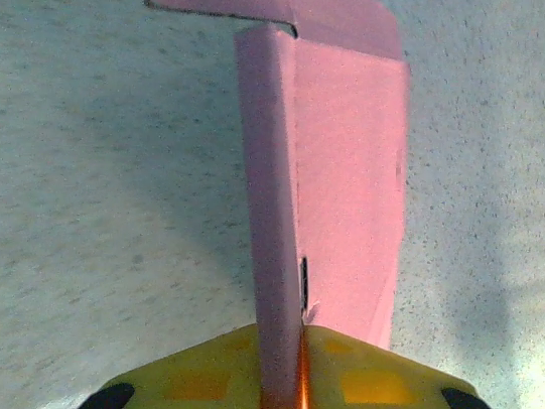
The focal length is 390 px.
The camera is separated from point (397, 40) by 31 centimetres.
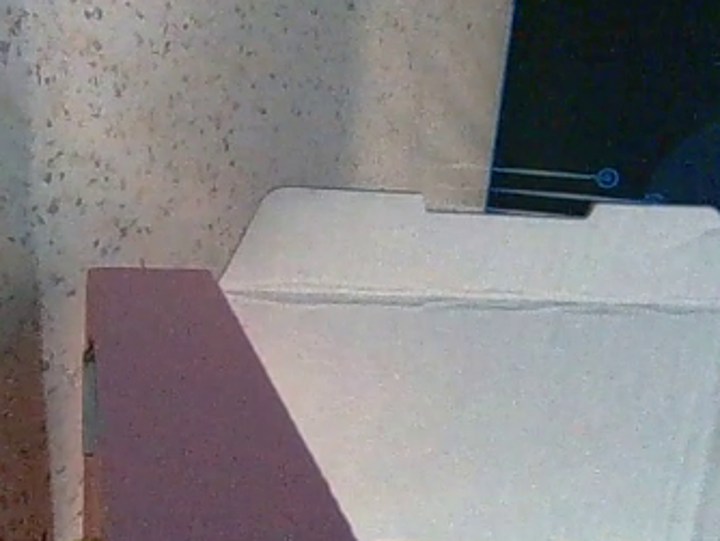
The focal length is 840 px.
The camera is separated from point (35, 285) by 17 centimetres.
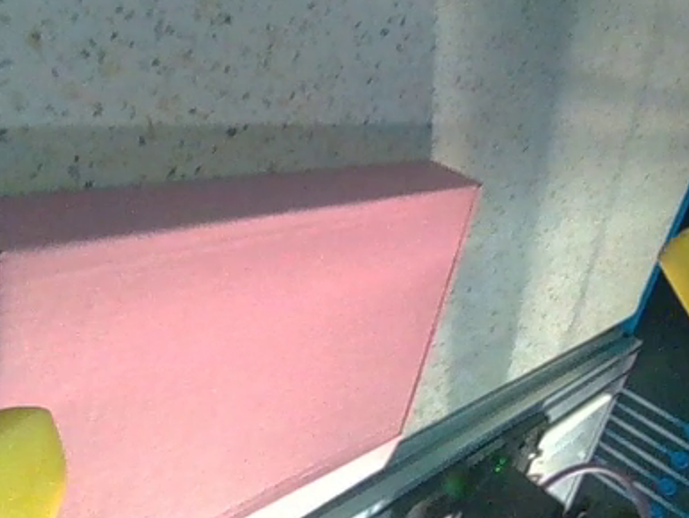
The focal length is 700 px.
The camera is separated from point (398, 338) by 30 centimetres.
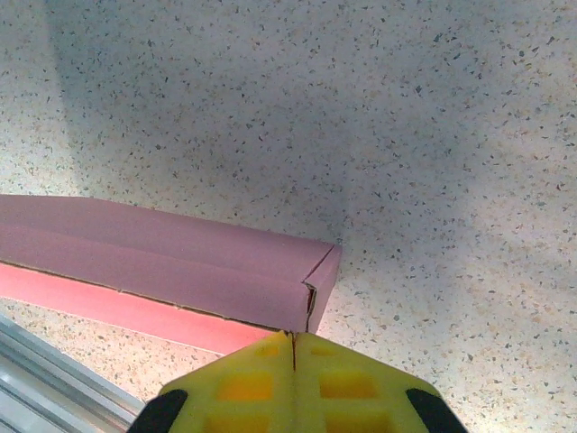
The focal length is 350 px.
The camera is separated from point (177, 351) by 27 centimetres.
